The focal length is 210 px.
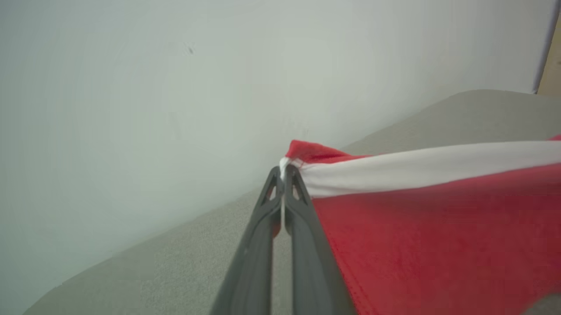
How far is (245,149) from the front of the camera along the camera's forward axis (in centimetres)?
54.2

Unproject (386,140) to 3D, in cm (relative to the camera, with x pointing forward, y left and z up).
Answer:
(44.9, -22.7, 5.9)

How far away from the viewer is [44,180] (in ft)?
1.357

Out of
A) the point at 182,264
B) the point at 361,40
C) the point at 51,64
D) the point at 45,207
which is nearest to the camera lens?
the point at 182,264

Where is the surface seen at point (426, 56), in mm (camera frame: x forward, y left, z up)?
(627, -448, 342)

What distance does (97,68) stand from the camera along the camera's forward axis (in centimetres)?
38.5

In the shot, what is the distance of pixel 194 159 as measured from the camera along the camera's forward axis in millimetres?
508

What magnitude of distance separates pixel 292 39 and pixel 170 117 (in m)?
0.329

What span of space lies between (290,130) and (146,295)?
44.8 cm

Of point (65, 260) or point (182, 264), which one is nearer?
point (182, 264)

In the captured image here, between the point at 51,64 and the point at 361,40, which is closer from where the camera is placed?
the point at 51,64

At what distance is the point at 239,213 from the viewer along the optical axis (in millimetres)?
361

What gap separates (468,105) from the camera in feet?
1.590

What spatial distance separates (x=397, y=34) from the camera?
56.9 cm

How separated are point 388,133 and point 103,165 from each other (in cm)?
63.0

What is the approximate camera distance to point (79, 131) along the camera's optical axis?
41.0 cm

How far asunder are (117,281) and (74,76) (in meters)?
0.378

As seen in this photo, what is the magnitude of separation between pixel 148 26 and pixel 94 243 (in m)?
0.505

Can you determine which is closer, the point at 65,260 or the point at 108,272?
the point at 108,272

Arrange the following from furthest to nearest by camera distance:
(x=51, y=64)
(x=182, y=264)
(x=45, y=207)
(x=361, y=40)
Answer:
(x=361, y=40)
(x=45, y=207)
(x=51, y=64)
(x=182, y=264)

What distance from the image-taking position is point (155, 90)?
17.01 inches

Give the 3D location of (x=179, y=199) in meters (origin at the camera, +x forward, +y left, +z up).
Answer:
(0.529, 0.251, -0.079)

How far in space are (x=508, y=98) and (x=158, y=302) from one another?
0.791 meters
